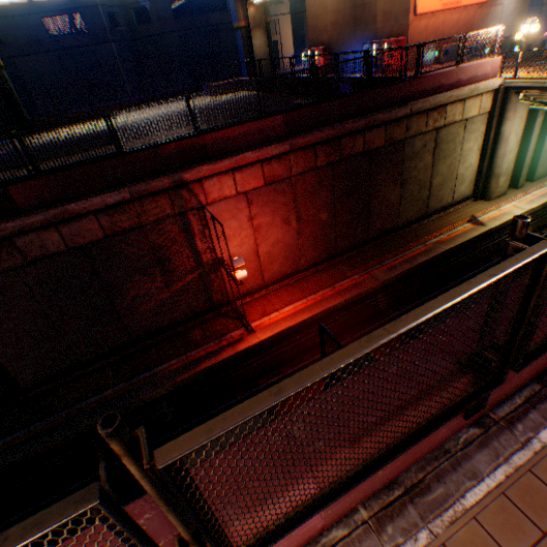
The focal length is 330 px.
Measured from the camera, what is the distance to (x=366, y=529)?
2731 mm

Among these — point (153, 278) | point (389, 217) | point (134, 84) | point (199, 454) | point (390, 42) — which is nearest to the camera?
point (199, 454)

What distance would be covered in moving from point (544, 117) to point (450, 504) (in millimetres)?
23206

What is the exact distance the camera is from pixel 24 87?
32103 mm

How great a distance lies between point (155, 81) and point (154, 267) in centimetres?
3606

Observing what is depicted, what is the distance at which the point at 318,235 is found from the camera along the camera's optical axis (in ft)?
50.5

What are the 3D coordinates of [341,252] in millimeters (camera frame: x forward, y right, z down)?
(16629, 3400, -1060)

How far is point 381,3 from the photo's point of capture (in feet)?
73.9

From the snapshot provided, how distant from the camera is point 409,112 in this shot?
46.9 feet

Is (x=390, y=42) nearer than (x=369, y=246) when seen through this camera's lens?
No

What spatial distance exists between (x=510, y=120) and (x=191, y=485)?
70.3 ft

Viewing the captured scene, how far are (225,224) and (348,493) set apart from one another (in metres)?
11.1

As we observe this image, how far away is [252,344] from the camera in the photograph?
12856 millimetres

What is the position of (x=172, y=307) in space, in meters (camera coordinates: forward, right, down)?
(13.52, -4.17, 1.38)

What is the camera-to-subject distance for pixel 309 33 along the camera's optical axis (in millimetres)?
30004

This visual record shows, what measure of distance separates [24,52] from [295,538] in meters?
43.9

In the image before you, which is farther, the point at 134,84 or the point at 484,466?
the point at 134,84

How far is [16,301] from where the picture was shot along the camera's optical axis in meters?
10.7

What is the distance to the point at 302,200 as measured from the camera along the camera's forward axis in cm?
1404

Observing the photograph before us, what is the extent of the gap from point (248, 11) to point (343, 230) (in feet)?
81.2

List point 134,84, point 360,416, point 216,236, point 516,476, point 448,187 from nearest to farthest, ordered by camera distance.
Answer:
point 360,416
point 516,476
point 216,236
point 448,187
point 134,84

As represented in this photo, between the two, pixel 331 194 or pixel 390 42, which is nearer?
pixel 331 194

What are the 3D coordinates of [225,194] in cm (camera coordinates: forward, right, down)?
(1228, -179, -295)
